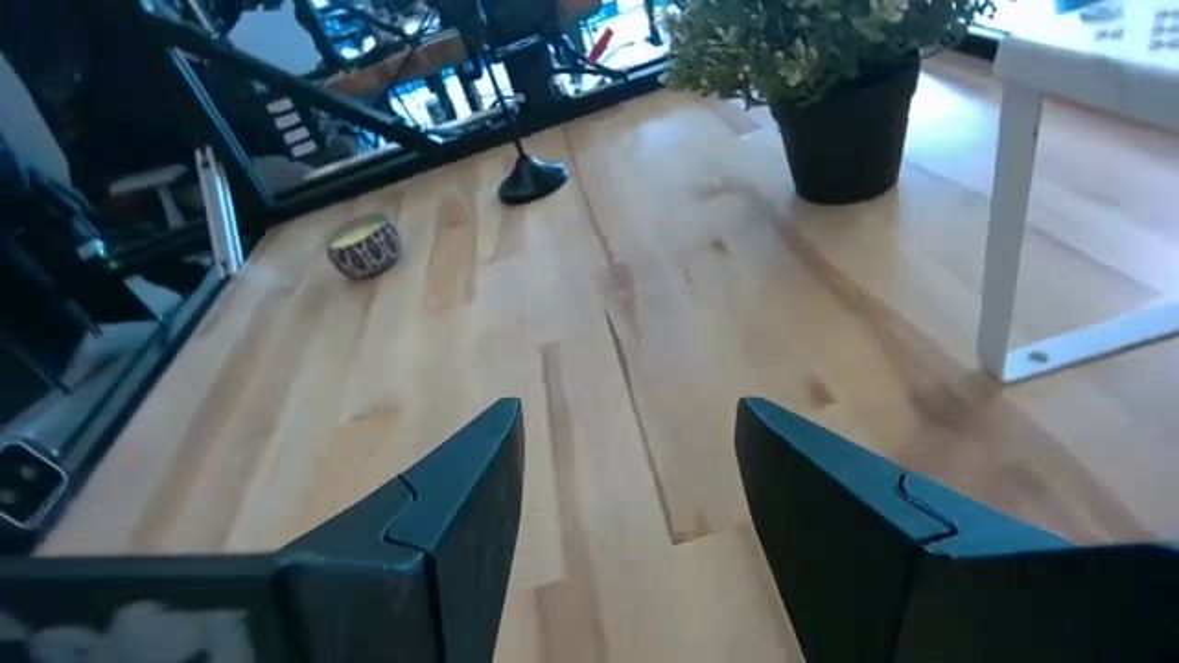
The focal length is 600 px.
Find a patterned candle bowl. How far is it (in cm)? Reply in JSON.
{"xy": [365, 240], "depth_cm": 49.8}
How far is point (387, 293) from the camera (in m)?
0.481
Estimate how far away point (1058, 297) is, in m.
0.273
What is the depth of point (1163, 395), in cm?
22.1
